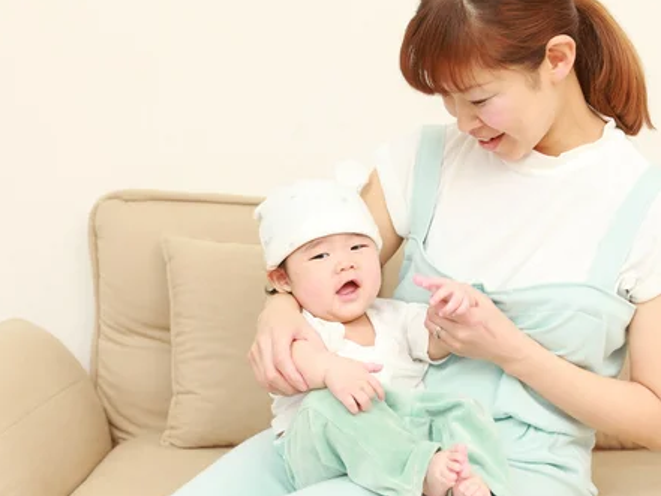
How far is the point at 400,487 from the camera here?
1206 millimetres

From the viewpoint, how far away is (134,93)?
2.16 metres

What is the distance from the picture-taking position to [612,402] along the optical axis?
4.59 feet

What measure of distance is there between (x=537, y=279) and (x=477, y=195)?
19cm

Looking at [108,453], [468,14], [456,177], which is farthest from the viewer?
[108,453]

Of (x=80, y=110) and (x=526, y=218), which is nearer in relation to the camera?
(x=526, y=218)

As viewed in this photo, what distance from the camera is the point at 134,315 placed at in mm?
2018

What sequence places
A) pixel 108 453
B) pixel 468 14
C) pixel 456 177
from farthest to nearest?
pixel 108 453
pixel 456 177
pixel 468 14

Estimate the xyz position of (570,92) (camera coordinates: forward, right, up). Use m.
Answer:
(1.52, 0.38, 0.25)

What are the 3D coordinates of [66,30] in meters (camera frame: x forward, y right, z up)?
(2.14, -0.59, 0.48)

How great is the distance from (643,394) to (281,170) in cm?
103

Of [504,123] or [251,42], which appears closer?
[504,123]

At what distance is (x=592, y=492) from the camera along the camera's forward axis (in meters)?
1.48

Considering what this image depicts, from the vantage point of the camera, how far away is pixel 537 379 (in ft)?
4.57

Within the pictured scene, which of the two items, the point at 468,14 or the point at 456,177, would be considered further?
the point at 456,177

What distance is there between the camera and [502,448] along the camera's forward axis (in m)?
1.28

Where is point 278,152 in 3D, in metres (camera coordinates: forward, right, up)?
(2.18, -0.12, 0.22)

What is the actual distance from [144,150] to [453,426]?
1168 mm

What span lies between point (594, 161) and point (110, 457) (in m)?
1.10

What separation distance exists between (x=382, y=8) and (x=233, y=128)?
16.9 inches

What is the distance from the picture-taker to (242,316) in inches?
74.8

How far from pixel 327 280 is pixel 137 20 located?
970 millimetres

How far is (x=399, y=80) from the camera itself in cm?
216
